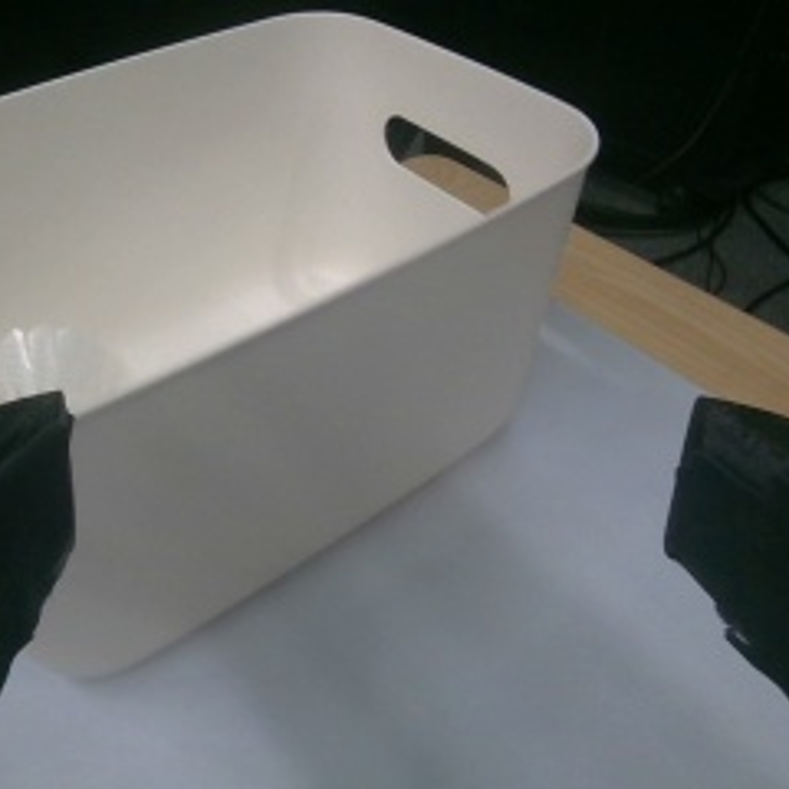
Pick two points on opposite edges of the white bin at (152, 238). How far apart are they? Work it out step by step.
Physical span: about 22.4 cm
Edge pixels: (133, 59), (301, 561)
Span in the image = sqrt((301 - 133)^2 + (561 - 59)^2) = 529 px
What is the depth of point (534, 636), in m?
0.273
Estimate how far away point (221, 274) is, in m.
0.397
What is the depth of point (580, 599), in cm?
28.2
